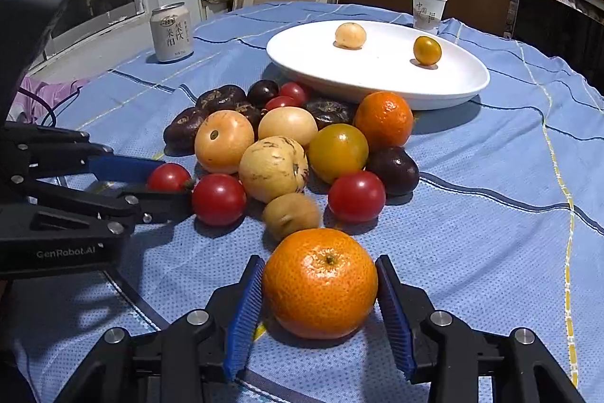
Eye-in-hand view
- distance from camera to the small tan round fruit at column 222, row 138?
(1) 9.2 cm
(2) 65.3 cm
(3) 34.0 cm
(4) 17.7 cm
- 4
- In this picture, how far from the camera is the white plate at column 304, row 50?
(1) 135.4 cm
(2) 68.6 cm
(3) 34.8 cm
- 3
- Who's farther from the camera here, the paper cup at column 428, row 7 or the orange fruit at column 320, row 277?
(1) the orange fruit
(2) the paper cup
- 2
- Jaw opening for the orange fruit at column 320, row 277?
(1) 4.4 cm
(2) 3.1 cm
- 1
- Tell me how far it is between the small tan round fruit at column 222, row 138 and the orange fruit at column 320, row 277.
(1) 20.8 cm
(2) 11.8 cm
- 2
